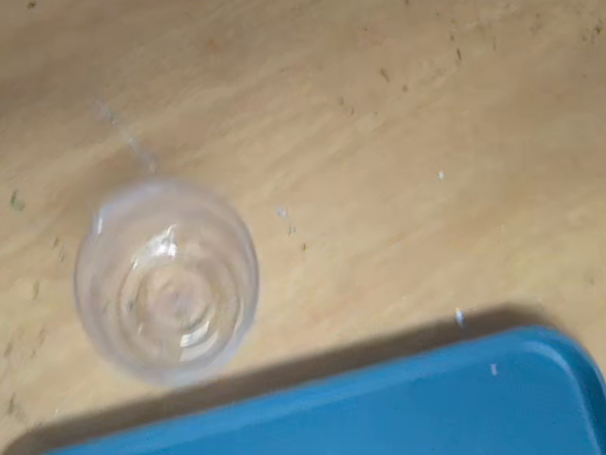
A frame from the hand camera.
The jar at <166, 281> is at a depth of 32.5 centimetres.
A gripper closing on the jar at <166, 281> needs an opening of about 9.6 centimetres.
